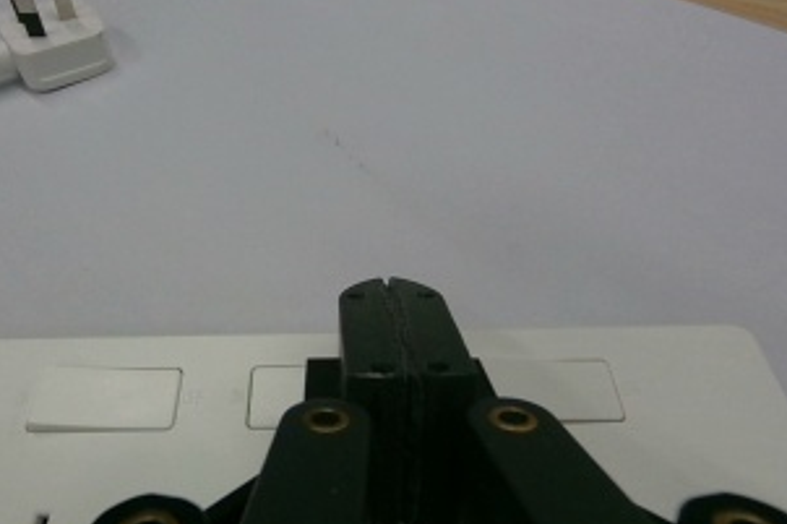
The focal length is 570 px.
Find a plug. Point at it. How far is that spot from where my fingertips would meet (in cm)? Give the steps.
Where the fingertips would meet: at (382, 324), depth ≈ 11.2 cm
Plug: at (53, 32), depth ≈ 21.5 cm
Forward = object depth − fingertip depth = 21.5 − 11.2 = 10.3 cm
Right of the fingertips ≈ -11.8 cm
Down from the fingertips ≈ -10.6 cm
Distance = √(forward² + right² + down²) = √(10.3² + (-11.8)² + (-10.6)²) = 18.9 cm
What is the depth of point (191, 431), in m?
0.11
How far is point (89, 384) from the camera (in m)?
0.12
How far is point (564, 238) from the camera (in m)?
0.17
